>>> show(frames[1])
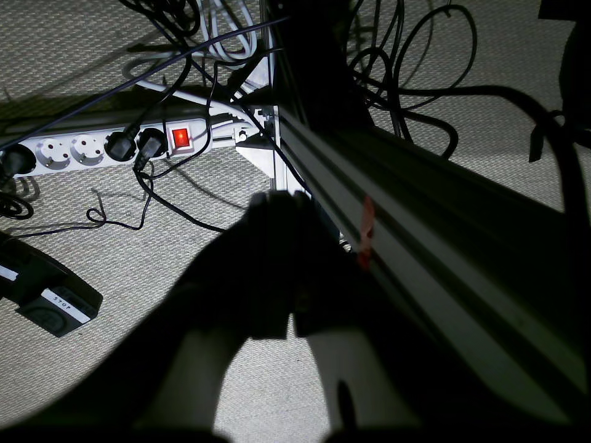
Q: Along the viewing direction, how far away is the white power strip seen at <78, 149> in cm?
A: 47.2
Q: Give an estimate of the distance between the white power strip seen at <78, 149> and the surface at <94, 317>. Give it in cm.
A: 35.2
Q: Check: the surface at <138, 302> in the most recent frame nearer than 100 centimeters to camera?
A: Yep.
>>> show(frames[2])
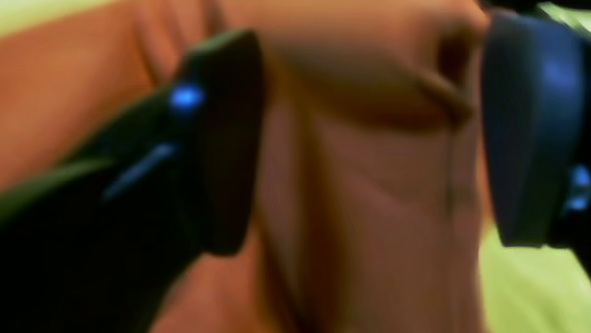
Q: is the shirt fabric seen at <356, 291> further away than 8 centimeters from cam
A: Yep.
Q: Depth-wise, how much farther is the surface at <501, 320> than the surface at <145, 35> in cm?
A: 4.4
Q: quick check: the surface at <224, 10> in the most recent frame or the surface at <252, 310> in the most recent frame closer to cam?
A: surface at <252, 310> in the most recent frame
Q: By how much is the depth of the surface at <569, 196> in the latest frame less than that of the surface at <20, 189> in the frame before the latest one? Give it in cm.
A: 45.7
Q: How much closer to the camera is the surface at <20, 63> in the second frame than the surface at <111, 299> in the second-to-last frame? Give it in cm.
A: 51.6
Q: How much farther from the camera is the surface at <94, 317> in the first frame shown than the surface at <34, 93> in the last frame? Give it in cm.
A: 47.3
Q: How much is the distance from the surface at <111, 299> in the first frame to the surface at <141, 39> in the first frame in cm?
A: 50.6
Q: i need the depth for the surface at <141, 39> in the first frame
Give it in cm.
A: 48.6
